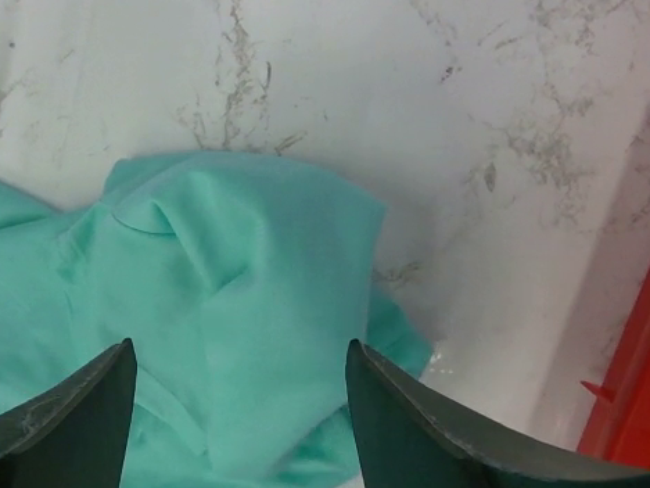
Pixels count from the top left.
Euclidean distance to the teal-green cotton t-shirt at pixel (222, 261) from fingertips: 9.6 cm.
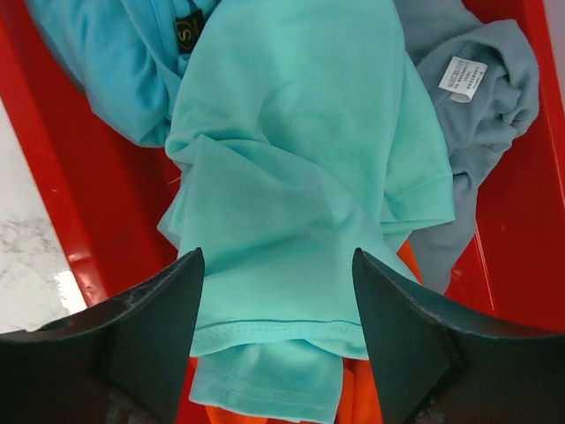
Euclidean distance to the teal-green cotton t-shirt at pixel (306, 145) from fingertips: 7.3 cm.
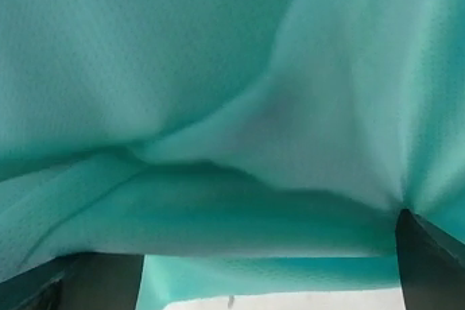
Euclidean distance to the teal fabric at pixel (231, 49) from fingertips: 5.4 cm.
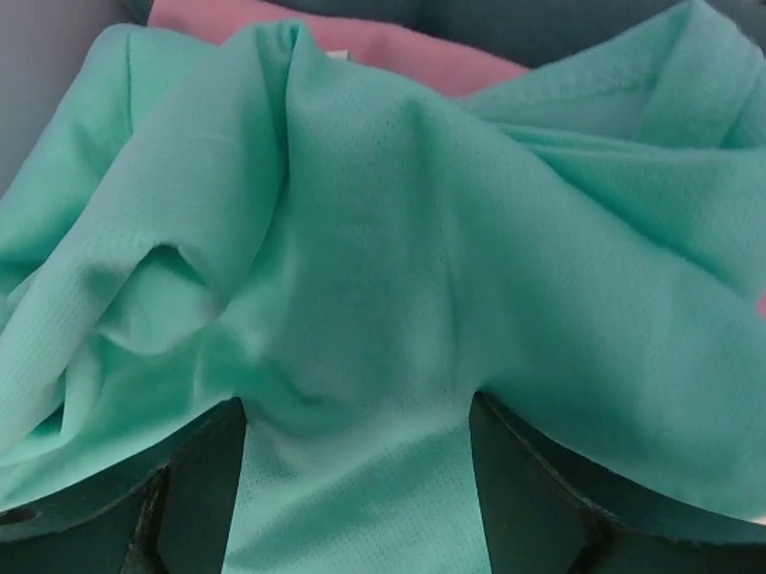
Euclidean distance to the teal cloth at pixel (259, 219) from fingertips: 5.7 cm.
